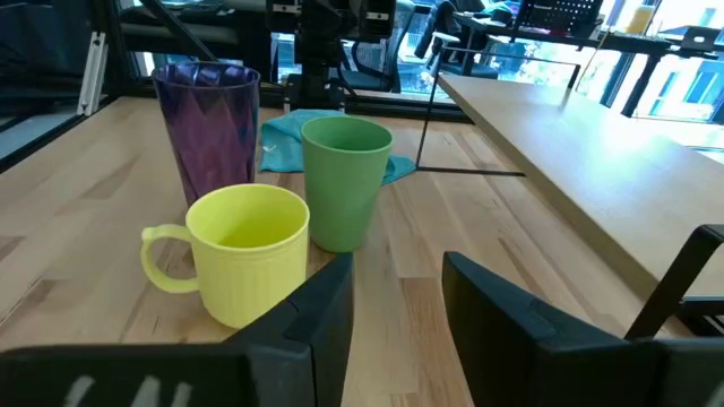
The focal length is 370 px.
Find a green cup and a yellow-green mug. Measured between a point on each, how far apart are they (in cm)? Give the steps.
Green cup: pixel (343, 184), depth ≈ 32.6 cm
Yellow-green mug: pixel (247, 221), depth ≈ 31.1 cm
Gap in the image plane ≈ 8.7 cm
Depth gap = 32.6 − 31.1 = 1.5 cm
Straight-line distance = √(gap in the image plane² + depth gap²) = √(8.7² + 1.5²) = 8.8 cm
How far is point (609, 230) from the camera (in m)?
0.20
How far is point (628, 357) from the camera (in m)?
0.04
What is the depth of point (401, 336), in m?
0.31
